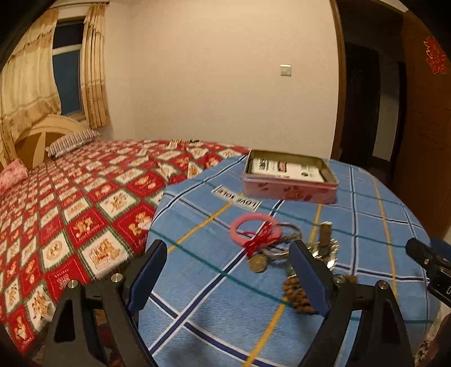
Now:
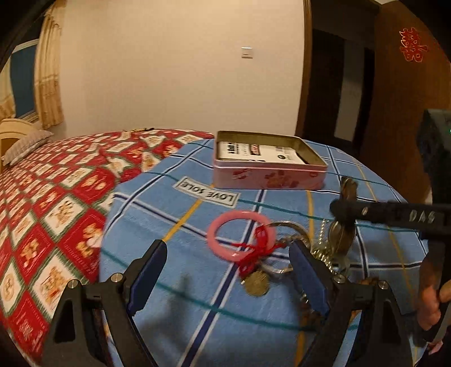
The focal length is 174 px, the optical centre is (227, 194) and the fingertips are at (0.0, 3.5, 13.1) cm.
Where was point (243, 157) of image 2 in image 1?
[270, 173]
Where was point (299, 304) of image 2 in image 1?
[285, 282]
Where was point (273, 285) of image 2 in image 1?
[270, 267]
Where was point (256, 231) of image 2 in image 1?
[263, 228]
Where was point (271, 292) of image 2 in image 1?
[267, 271]
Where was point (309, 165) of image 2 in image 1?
[321, 182]
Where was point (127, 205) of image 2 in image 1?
[174, 201]
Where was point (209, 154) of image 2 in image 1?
[243, 168]
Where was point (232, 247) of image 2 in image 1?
[246, 237]
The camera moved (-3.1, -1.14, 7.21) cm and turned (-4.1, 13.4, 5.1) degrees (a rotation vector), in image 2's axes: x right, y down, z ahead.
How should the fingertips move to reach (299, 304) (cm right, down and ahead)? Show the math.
Same point in image 1: (285, 282)
Lens distortion: too large to triangulate
Estimated depth ≈ 12.4 cm
Right of the camera ≈ 6.5 cm
Down from the camera ≈ 9.9 cm
From the fingertips = (right, down, depth) − fingertips = (6.5, 9.9, 12.4) − (0.0, 3.5, 13.1) = (6.5, 6.4, -0.7) cm
Between the fingers? no
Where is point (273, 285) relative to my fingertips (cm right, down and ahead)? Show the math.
Same point in image 1: (270, 267)
Lens distortion: large, but it mostly cancels out here
Corrected for the turn = (270, 267) rotated by (4.1, -13.4, -5.1) degrees = (233, 249)
Shift in x = 233 − 273 = -40 px
Pixels from centre = 233 − 227 = 6 px
Depth = (focal length × move right − pixels from centre × move ahead) ÷ shift = (174 × (-3.1) − 6 × 7.21) ÷ (-40) = (-539.4 − 43.26) ÷ (-40) = -582.66 ÷ (-40) = 14.6 cm
Right of the camera ≈ 4.4 cm
Down from the camera ≈ 8.7 cm
From the fingertips = (right, down, depth) − fingertips = (4.4, 8.7, 14.6) − (0.0, 3.5, 13.1) = (4.4, 5.2, 1.5) cm
Between the fingers? no
